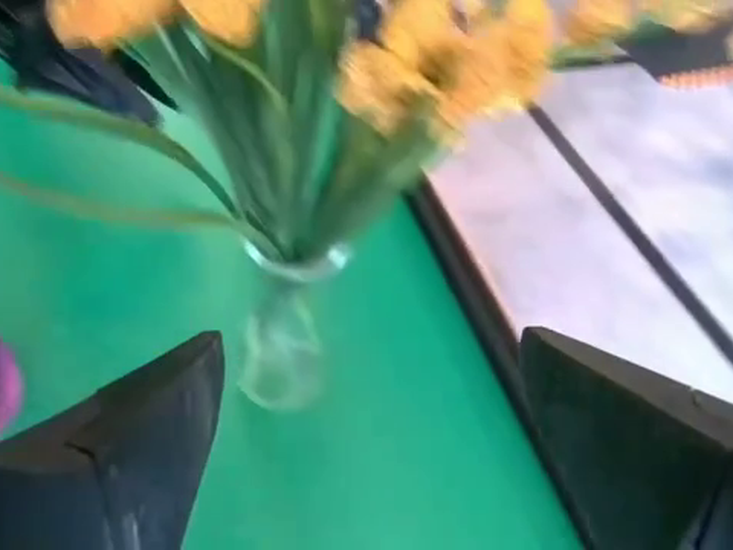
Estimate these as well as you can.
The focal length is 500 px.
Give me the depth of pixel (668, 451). about 7.0 cm
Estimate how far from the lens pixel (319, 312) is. about 34.0 cm
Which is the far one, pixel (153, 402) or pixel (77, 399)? pixel (77, 399)
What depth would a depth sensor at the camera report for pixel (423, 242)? about 39.3 cm
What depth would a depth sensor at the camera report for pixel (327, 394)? about 31.0 cm
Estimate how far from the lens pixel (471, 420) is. about 32.2 cm
